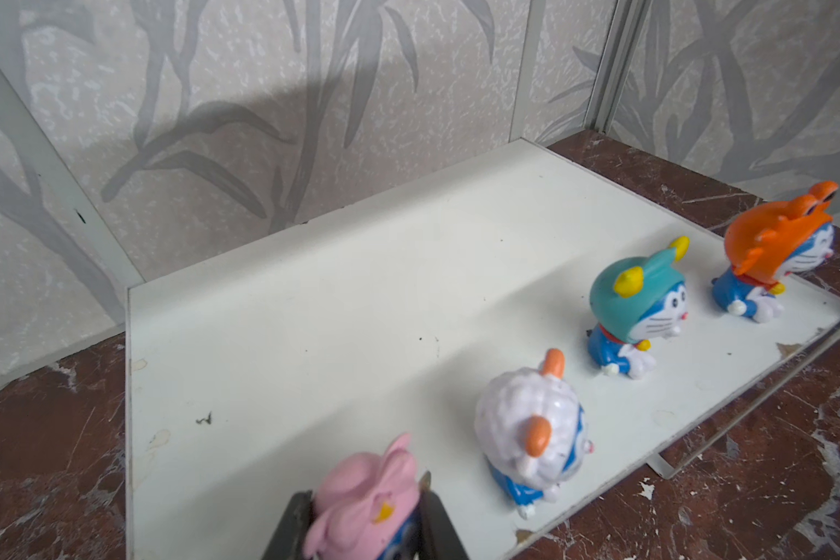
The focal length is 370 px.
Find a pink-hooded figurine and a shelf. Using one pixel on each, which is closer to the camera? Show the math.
Pink-hooded figurine: pixel (357, 518), depth ≈ 7.6 cm
Shelf: pixel (299, 330), depth ≈ 18.0 cm
Comparison: 7.6 < 18.0
Closer to the camera: pink-hooded figurine
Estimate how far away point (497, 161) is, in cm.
26.5
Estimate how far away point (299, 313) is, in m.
0.19
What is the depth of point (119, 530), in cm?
28.8
